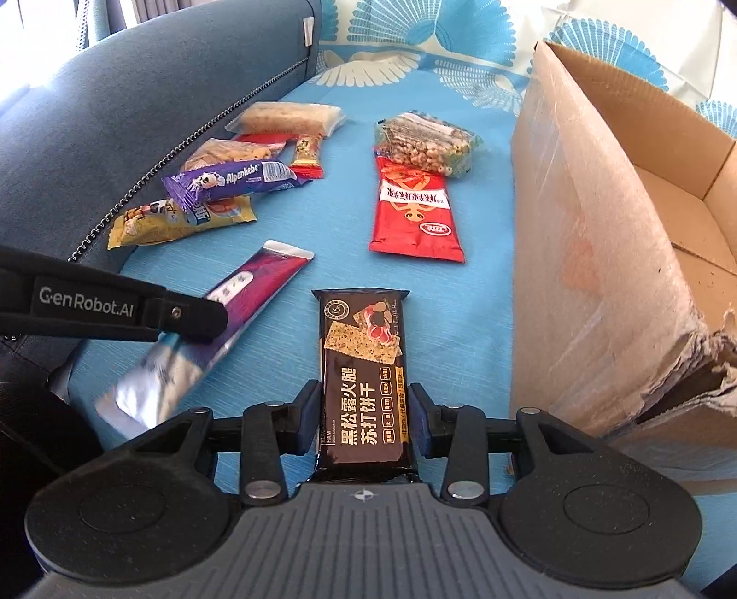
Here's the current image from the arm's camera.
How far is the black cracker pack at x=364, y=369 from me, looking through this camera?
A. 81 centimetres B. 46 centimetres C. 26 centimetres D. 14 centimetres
D
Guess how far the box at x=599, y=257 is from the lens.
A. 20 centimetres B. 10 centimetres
B
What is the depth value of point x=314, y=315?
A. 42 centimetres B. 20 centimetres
B
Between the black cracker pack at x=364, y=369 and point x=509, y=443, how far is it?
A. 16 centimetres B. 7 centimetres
B
